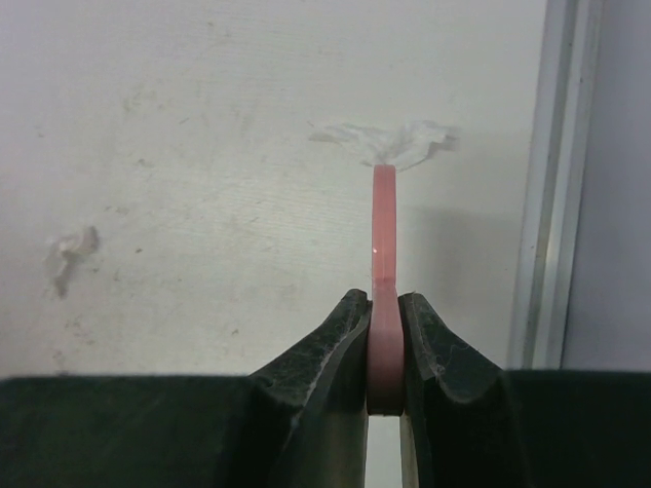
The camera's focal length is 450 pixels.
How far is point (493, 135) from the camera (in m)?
0.357
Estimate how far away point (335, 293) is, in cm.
36.1
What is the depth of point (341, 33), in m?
0.365
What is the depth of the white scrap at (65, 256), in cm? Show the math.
Real size ≈ 5.5 cm
Opposite edges: (50, 279), (87, 226)
Size in pixels = √((87 - 50)² + (279 - 226)²) = 65 px
Depth = focal length × real size / size in pixels = 450 × 5.5 / 65 = 38.1 cm
